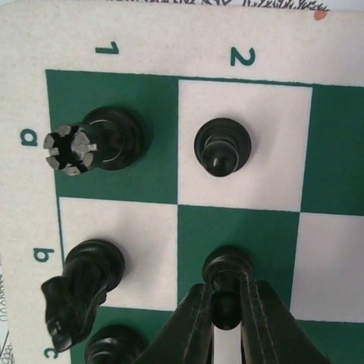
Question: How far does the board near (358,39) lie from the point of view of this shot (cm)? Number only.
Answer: 8.7

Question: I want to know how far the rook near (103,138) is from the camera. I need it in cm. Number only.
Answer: 7.6

